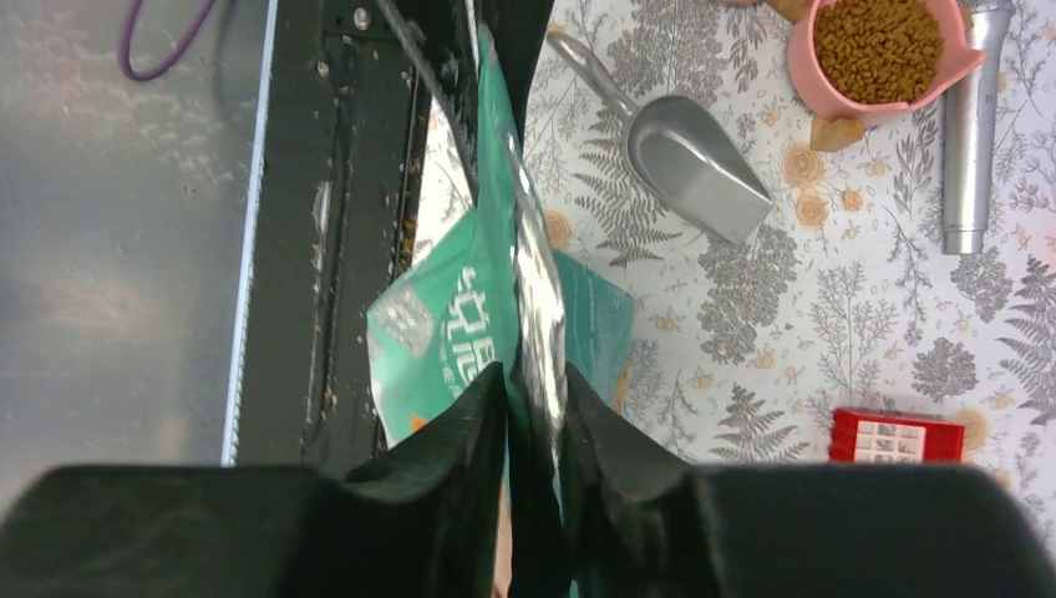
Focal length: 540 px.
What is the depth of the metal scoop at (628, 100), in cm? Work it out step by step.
Real size ≈ 23.8 cm
Endpoints: (560, 32), (755, 227)
Size in pixels = √((755 - 560)² + (227 - 32)²) = 276 px
Distance from the camera = focal length · real size / size in pixels = 540 · 23.8 / 276 = 46.6 cm
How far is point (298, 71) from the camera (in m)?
0.46
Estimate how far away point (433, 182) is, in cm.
46.9
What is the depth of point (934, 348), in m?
0.49
